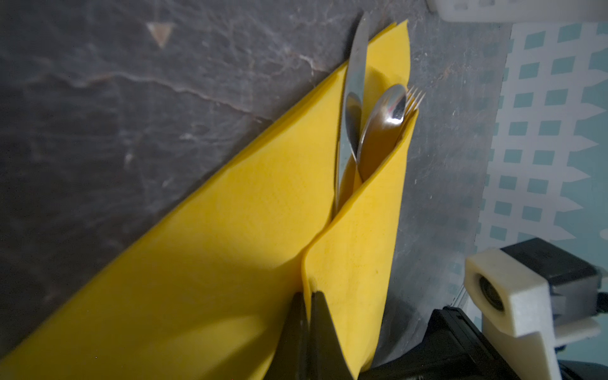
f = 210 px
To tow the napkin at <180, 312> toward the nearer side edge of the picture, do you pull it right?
no
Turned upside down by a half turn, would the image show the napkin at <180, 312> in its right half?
yes
